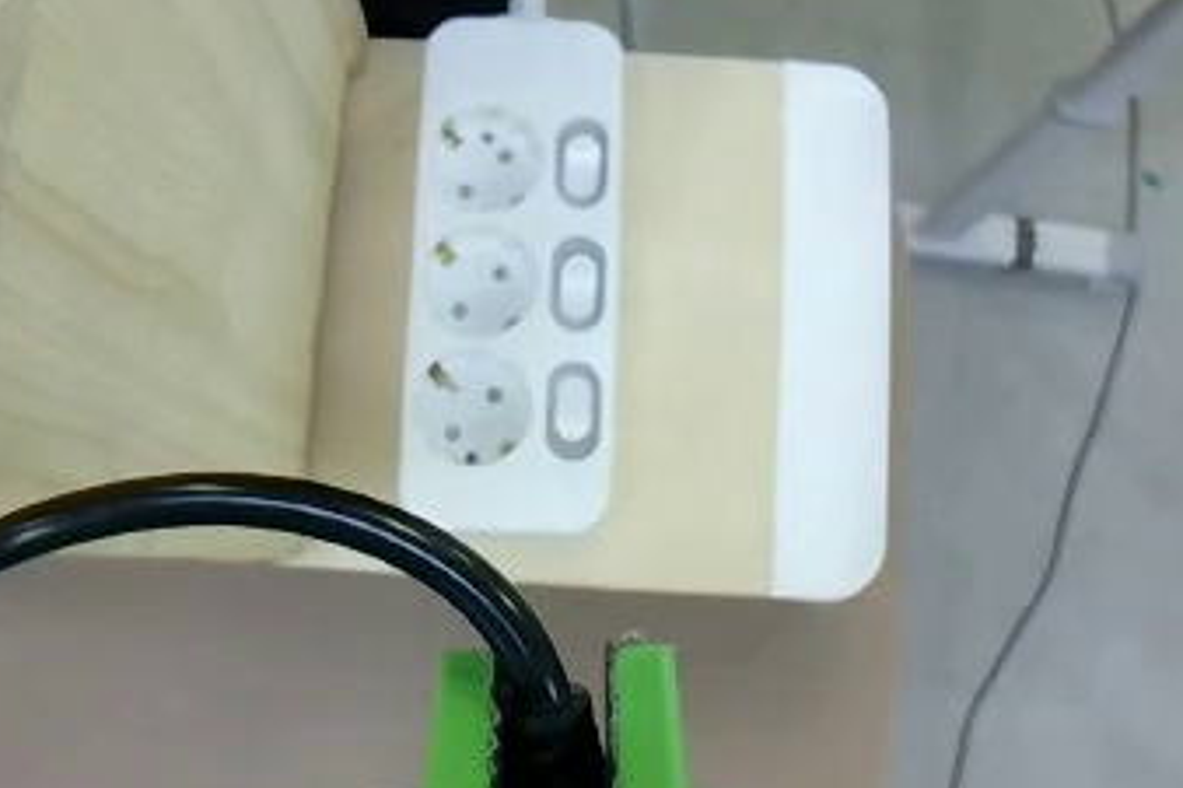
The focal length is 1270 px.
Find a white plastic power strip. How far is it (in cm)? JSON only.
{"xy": [519, 134], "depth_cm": 42.2}
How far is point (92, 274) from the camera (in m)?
0.220
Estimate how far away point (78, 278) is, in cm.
21.3
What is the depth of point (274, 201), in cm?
36.6
